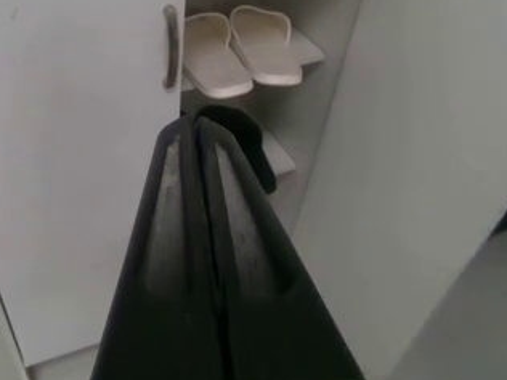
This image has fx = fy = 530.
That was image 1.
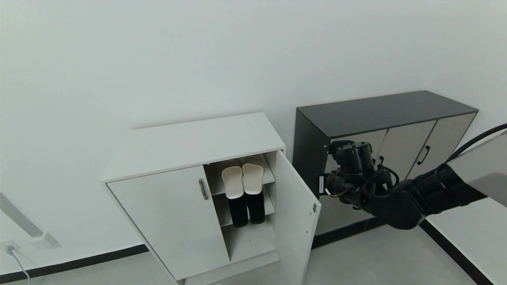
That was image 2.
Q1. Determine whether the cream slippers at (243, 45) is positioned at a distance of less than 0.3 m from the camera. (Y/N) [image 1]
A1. N

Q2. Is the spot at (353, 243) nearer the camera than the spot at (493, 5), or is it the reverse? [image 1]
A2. spot at (493, 5)

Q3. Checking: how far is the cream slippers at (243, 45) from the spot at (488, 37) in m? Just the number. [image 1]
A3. 0.245

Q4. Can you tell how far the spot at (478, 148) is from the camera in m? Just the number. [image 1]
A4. 0.516

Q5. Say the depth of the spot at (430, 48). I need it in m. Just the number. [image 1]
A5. 0.522

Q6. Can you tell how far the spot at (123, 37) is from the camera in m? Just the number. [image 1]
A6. 0.419

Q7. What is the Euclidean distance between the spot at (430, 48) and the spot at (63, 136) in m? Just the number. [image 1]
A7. 0.350

